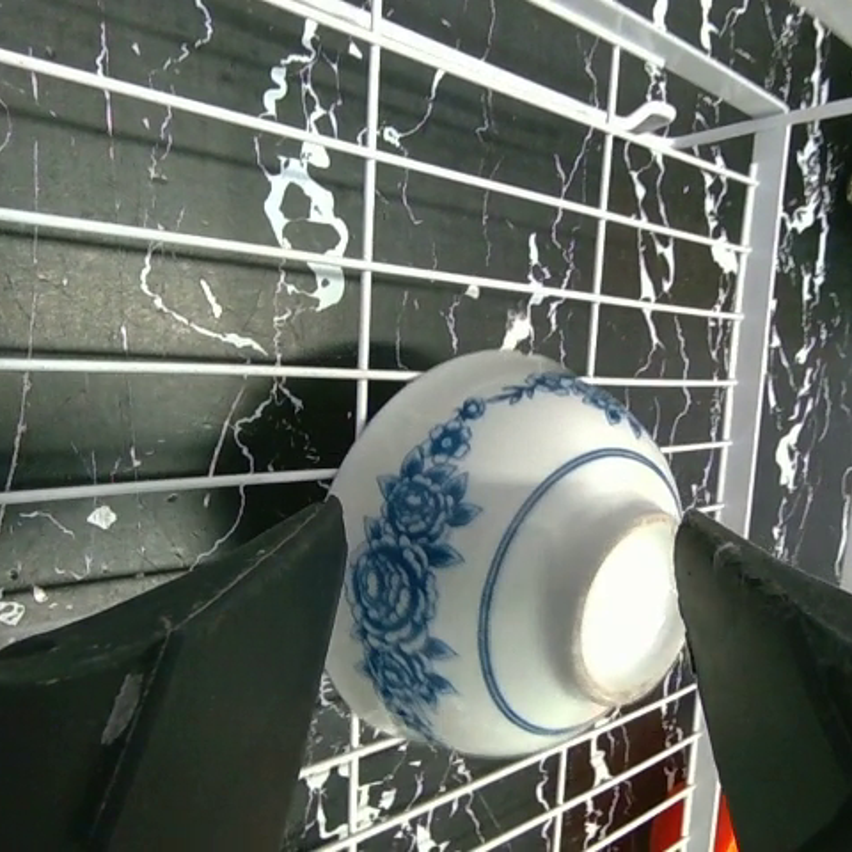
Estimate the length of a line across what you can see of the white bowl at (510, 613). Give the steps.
Actual size ≈ 9.9 cm
Edge pixels: (501, 755), (514, 354)
Size in pixels = √((514 - 501)² + (755 - 354)²) = 401 px
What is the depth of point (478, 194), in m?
0.243
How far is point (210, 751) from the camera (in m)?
0.085
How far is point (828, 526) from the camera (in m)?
0.466
